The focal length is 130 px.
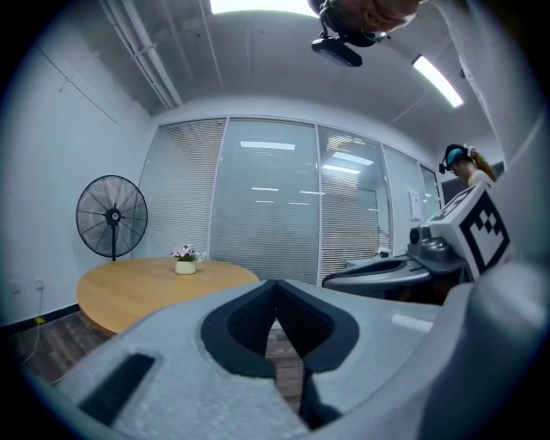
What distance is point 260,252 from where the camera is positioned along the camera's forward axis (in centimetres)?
122.1

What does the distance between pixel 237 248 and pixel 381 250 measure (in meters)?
1.523

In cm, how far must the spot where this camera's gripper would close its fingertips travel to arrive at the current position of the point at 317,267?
130.7

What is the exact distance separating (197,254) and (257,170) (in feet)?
3.188

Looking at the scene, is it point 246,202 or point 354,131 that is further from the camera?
point 354,131

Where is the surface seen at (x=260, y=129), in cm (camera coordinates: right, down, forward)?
(-17.1, -103.7, 135.8)

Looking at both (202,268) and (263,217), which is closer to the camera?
(202,268)

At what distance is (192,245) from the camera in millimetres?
1159

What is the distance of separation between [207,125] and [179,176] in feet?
2.386

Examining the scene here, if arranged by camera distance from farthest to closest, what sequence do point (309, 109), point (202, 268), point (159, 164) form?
point (309, 109)
point (159, 164)
point (202, 268)

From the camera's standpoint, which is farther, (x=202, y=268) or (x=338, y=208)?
(x=338, y=208)

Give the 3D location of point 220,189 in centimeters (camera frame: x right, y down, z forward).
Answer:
(-55.8, -27.9, 124.6)

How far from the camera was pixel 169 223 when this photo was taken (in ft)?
3.798

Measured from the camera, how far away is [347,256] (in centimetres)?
128.9

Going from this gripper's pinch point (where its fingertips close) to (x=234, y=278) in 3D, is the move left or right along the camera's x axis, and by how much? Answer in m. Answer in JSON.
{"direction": "left", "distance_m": 0.259}

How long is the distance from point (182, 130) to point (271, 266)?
198.8 centimetres

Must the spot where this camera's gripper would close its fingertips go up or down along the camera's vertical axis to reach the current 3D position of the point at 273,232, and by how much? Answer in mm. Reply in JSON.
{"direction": "down", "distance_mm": 98}

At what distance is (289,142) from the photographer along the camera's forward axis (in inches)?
53.91

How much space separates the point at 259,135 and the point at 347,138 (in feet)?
3.808

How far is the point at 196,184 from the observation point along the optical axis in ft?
4.023

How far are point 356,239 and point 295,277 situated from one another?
0.803 m

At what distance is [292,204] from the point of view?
4.250ft

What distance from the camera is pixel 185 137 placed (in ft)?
4.169

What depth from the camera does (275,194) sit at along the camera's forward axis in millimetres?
1290

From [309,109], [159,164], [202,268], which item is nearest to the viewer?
[202,268]

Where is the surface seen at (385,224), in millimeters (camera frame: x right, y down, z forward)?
(1427, 102, 1385)

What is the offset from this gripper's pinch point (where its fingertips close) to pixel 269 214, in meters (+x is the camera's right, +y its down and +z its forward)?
(-0.066, -0.078, 1.155)
